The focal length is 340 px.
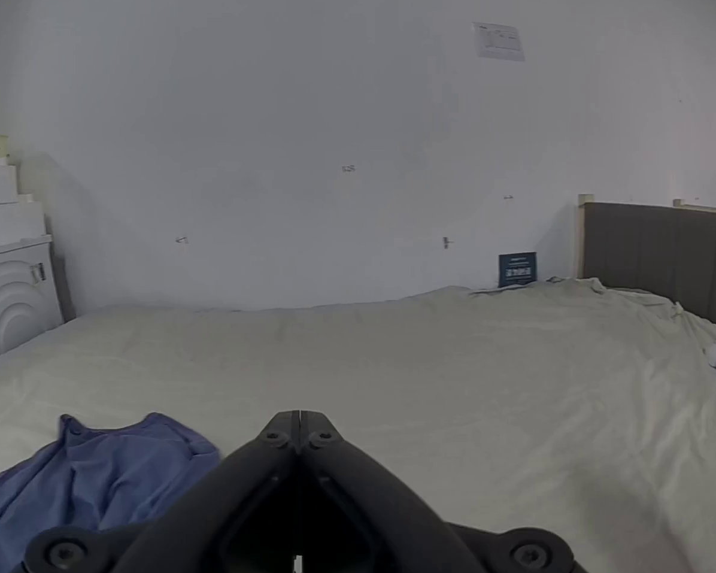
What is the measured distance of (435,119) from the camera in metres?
1.112

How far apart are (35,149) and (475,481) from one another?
6.212 feet

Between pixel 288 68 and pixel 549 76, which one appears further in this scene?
pixel 549 76

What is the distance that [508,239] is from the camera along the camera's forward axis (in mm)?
1236

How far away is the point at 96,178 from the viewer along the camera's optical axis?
103.4cm

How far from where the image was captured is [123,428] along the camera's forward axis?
43.4cm

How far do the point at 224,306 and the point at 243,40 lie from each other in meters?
1.012

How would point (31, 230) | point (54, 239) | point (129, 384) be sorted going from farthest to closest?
point (54, 239) > point (31, 230) > point (129, 384)

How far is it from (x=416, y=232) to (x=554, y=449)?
0.904 m

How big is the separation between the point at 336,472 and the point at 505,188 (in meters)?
1.316

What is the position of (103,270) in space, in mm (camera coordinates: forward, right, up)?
(1125, -1039, 55)

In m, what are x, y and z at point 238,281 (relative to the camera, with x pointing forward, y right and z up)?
(1.182, -0.433, 0.015)

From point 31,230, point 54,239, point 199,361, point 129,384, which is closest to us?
point 129,384

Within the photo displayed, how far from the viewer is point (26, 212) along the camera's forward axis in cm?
86.3

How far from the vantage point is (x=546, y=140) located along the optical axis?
3.804 feet

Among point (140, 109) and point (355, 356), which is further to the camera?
point (140, 109)

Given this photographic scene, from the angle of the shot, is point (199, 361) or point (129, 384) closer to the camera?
point (129, 384)

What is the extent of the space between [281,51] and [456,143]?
715 mm

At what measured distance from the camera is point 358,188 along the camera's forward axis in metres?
1.145

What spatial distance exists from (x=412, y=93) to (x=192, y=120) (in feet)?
2.642

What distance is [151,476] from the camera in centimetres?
32.1

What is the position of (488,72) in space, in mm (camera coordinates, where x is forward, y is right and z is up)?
(1080, 532, 796)

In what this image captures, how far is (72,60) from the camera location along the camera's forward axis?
880 mm
